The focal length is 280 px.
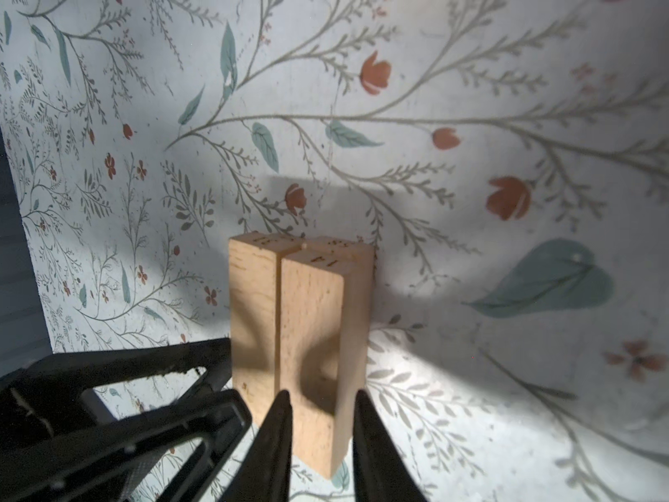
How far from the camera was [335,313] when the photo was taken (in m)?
0.087

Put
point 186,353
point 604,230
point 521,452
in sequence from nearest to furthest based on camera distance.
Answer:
1. point 604,230
2. point 521,452
3. point 186,353

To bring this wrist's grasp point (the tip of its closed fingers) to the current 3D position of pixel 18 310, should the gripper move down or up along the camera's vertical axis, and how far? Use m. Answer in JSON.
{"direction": "down", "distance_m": 0.040}

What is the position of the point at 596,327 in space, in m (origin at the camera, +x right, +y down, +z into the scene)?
(0.070, 0.019, 0.079)

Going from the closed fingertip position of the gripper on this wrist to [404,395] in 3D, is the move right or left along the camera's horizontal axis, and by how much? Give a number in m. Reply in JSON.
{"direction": "right", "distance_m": 0.033}

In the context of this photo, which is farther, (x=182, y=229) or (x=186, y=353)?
(x=182, y=229)

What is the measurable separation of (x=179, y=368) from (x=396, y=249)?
0.104 metres

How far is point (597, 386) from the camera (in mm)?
82

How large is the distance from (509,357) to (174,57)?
195mm

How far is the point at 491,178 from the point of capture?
83 millimetres

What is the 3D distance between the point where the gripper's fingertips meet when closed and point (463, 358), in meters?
0.051

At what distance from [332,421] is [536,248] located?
0.082 m

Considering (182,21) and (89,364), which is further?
(182,21)

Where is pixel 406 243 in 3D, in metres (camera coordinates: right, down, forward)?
(0.025, -0.003, 0.100)

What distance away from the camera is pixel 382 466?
66 mm

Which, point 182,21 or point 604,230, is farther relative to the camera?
point 182,21

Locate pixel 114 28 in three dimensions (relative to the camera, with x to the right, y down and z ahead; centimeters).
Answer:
(-13.5, -12.8, 16.3)

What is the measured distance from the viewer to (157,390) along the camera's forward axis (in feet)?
0.781

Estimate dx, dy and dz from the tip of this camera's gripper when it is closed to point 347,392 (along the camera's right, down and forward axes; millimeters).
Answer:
(9, 0, 8)

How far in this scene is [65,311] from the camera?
1.099 feet

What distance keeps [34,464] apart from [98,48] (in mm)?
224

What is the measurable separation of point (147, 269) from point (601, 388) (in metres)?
0.245

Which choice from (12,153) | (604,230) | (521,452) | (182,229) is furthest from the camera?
(12,153)

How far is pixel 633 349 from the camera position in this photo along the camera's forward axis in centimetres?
7.6

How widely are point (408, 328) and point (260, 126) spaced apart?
0.100 metres

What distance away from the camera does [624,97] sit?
67mm

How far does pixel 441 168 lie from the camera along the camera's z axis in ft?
0.295
